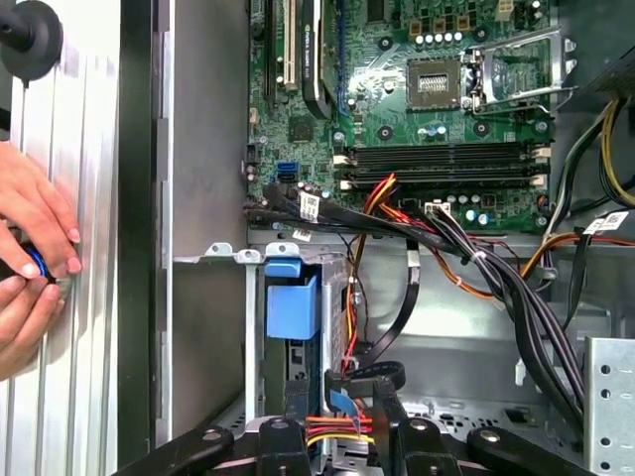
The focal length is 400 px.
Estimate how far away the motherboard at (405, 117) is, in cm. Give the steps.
True span ≈ 24.1 cm
Endpoints: (249, 117), (551, 117)
Apparent span = 551 - 249 = 302 px
Depth = focal length × true span / apparent span = 400 × 24.1 / 302 = 31.9 cm
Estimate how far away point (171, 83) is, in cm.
19.9
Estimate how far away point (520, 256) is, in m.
0.308
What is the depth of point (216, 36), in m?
0.291
